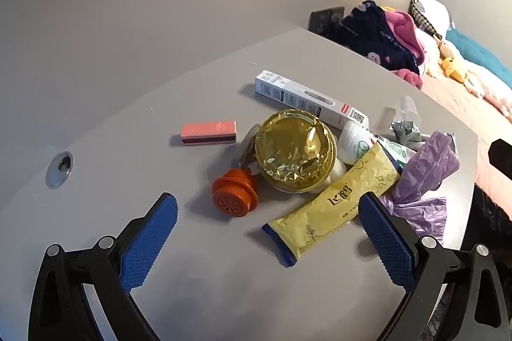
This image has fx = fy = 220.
Which way should the gripper drift, left or right, to steer clear of the long yellow packet @ column 374, row 173? Return JSON.
Answer: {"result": "left"}
After mirroring the image horizontally, which of the two has the smaller x coordinate, the long yellow packet @ column 374, row 173 or the orange ribbed plug? Return JSON.
Answer: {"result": "the long yellow packet"}
